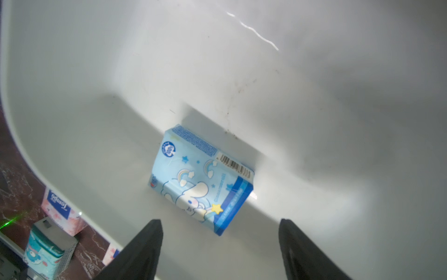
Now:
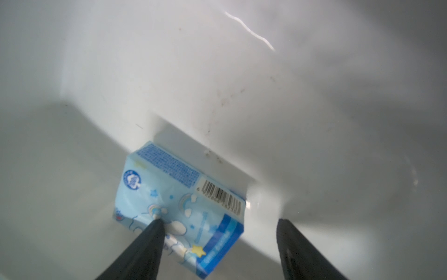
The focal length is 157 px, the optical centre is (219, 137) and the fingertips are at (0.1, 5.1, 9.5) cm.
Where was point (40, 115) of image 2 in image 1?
[96, 103]
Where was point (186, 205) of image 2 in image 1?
[209, 168]
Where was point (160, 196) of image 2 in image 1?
[189, 161]
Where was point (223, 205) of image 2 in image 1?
[236, 171]
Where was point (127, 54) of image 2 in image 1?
[167, 56]
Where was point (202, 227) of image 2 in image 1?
[221, 186]
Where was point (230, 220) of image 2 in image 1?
[242, 180]
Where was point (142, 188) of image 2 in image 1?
[176, 155]
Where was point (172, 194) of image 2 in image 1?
[199, 159]
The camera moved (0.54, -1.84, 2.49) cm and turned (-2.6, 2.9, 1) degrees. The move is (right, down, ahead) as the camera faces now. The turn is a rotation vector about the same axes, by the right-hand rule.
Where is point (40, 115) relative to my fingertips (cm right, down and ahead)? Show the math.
Same point in image 1: (96, 103)
Lens distortion: small
With the camera's turn undone = (96, 103) rotated by (2.6, -2.9, -1) degrees = (80, 96)
Shift in x = 80 - 40 = 40 px
Pixels from centre = 80 - 219 = -139 px
Depth = (focal length * move right - pixels from centre * move ahead) / shift = (157 * 0.54 - (-139) * 2.49) / 40 = (84.78 - (-346.11)) / 40 = 430.89 / 40 = 10.8 cm
Right of the camera = (x - centre x) * depth / focal length = (40 - 219) * 10.8 / 157 = -12.3 cm
Down from the camera = (y - centre y) * depth / focal length = (115 - 137) * 10.8 / 157 = -1.5 cm
From the fingertips = (right, down, depth) - fingertips = (-12.3, -1.5, 10.8) - (0.1, 5.1, 9.5) = (-12.4, -6.6, 1.3) cm
Between the fingers? no
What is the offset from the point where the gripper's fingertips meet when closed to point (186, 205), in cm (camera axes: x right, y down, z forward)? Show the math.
Same point in image 1: (209, 168)
Lens distortion: small
With the camera's turn undone = (209, 168) rotated by (2.6, -2.9, -1) degrees = (202, 161)
Shift in y = 161 - 205 = -44 px
Pixels from centre = 161 - 137 = 24 px
Depth = (focal length * move down - pixels from centre * move ahead) / shift = (157 * (-1.84) - 24 * 2.49) / (-44) = (-288.88 - 59.76) / (-44) = -348.64 / (-44) = 7.9 cm
Right of the camera: about -1.7 cm
Down from the camera: about 3.2 cm
From the fingertips = (right, down, depth) - fingertips = (-1.7, 3.2, 7.9) - (0.1, 5.1, 9.5) = (-1.8, -1.9, -1.6) cm
Between the fingers? no
